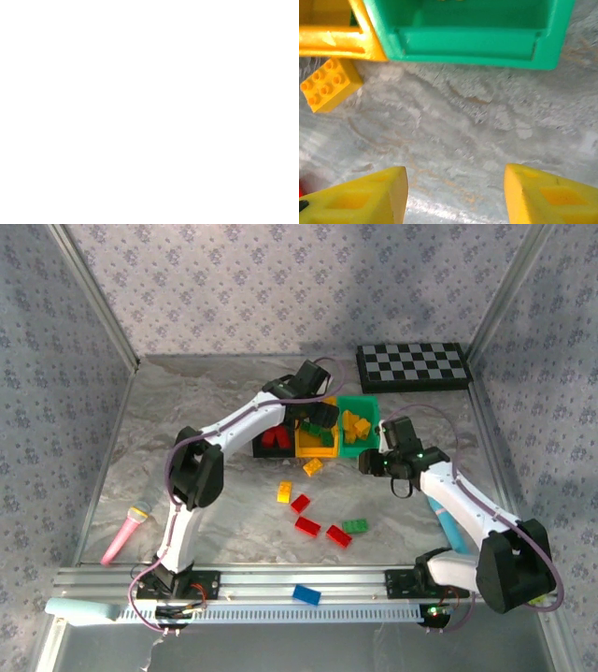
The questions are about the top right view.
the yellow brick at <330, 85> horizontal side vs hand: left
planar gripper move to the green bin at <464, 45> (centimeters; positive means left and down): -0.7, -3.3
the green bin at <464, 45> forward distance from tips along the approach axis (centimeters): 8.1
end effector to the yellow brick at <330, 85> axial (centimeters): 11.7
